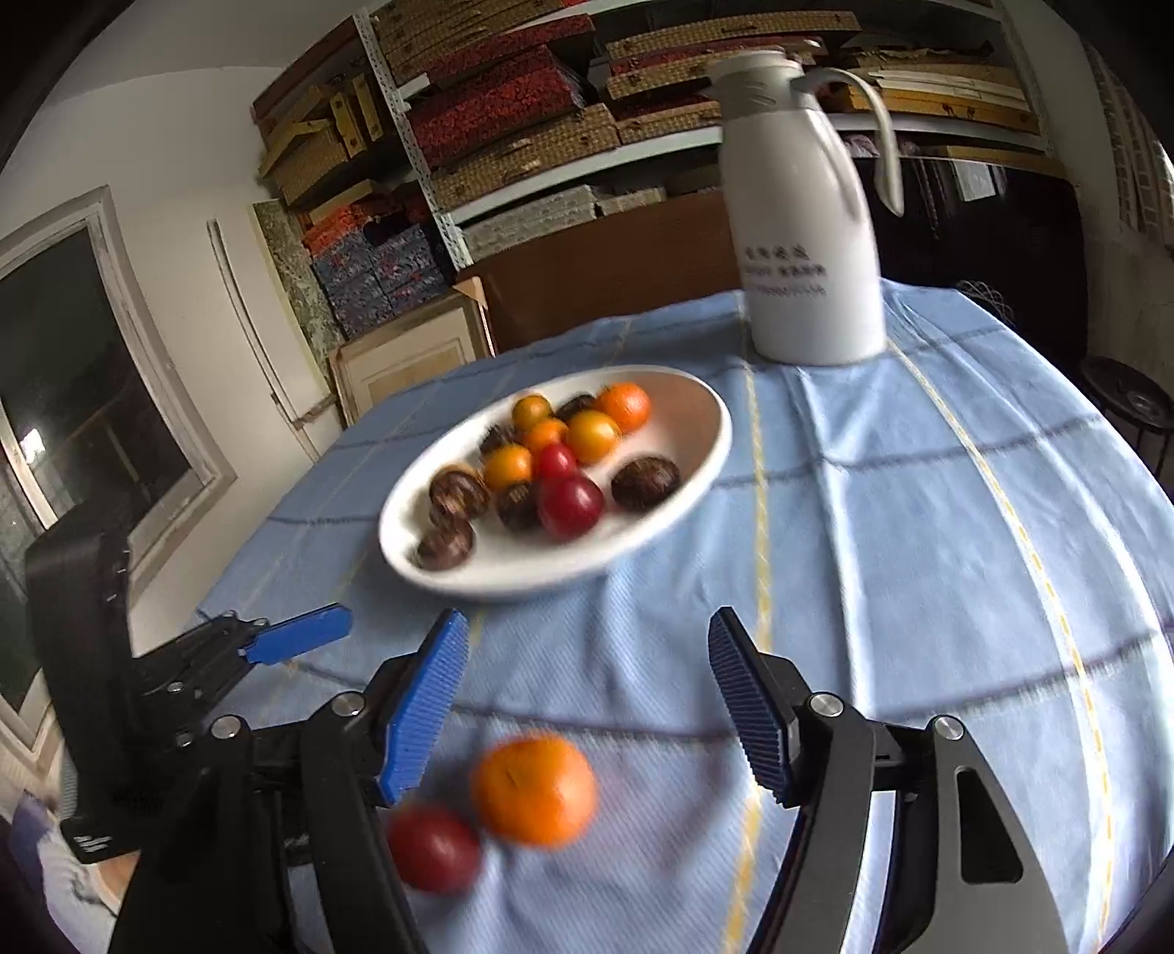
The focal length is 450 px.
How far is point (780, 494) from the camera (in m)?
0.254
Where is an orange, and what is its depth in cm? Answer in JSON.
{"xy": [536, 793], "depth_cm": 12.8}
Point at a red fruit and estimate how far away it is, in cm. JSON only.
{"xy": [572, 501], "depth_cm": 25.0}
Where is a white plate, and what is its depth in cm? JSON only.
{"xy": [687, 428], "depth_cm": 31.4}
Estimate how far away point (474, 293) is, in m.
1.158
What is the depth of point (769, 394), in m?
0.346
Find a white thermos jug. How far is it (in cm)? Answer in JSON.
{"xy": [805, 243], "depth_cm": 29.4}
